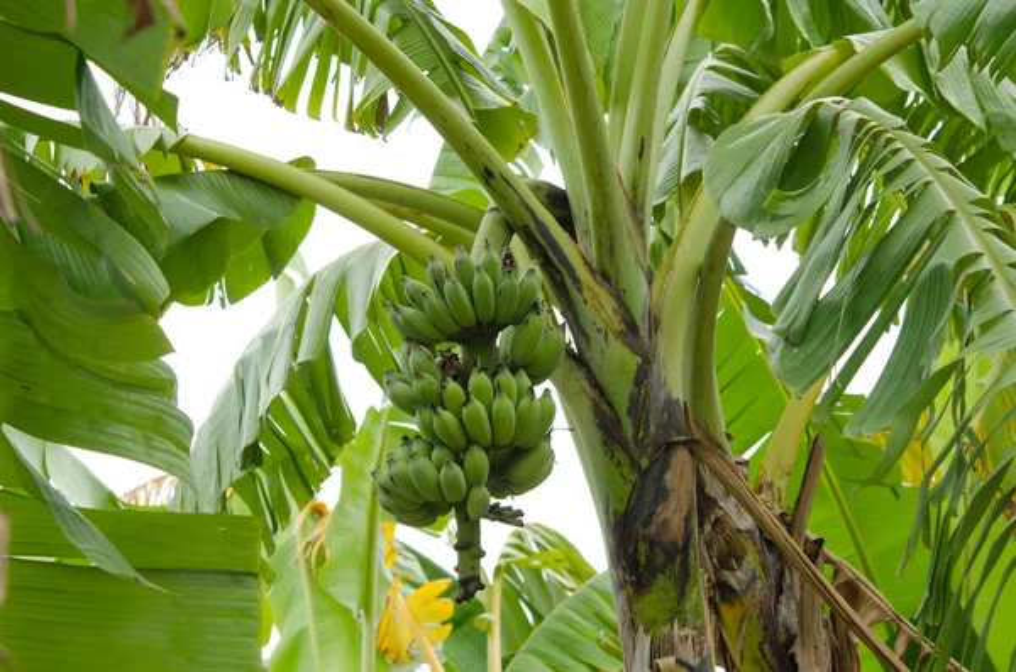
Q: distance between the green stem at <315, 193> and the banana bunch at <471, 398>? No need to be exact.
0.7m.
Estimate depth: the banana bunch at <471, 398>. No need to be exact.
2.7m.
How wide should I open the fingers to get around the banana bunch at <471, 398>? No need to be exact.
0.3m.
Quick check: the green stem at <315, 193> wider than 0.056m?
No.
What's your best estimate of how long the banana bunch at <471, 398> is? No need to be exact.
0.6m.
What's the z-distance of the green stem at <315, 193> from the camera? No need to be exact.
3.3m.
